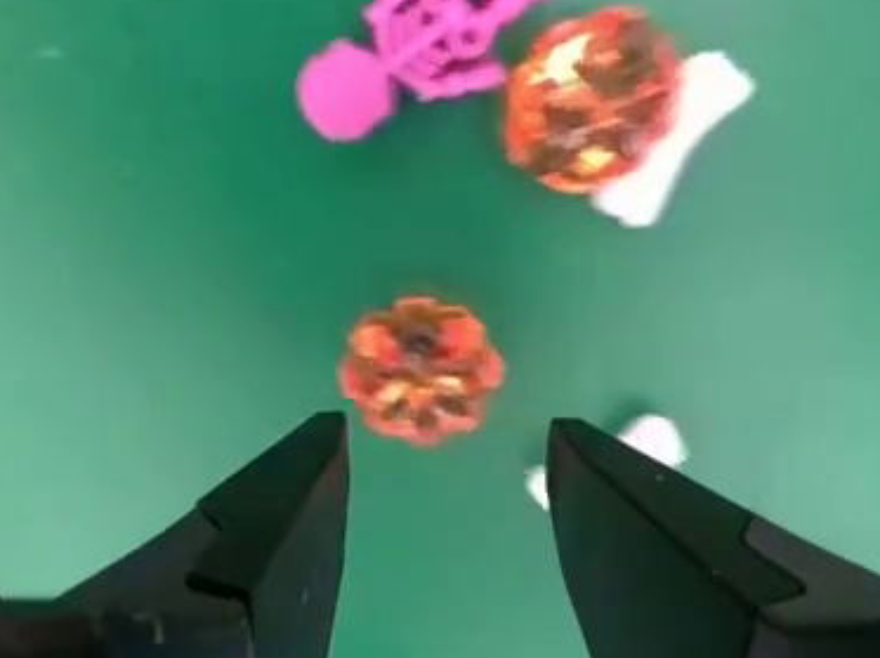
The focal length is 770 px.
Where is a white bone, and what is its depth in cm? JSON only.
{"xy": [685, 121], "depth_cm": 9.5}
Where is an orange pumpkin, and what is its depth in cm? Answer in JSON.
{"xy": [421, 369], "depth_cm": 10.5}
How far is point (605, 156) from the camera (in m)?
0.09
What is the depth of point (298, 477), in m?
0.08
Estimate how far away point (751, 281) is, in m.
0.11
